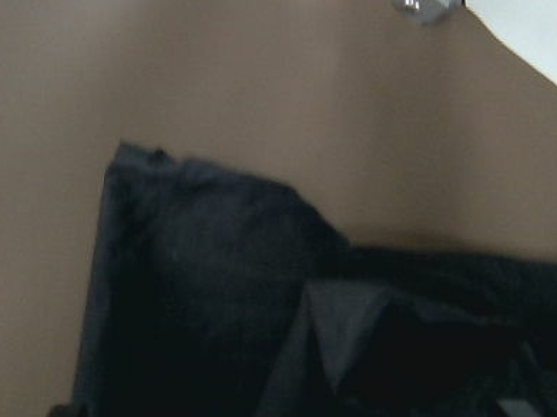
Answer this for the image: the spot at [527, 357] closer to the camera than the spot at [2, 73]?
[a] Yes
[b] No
b
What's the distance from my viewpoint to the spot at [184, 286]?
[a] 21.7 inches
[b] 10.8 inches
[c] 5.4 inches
b
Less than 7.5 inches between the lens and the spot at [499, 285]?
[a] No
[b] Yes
a
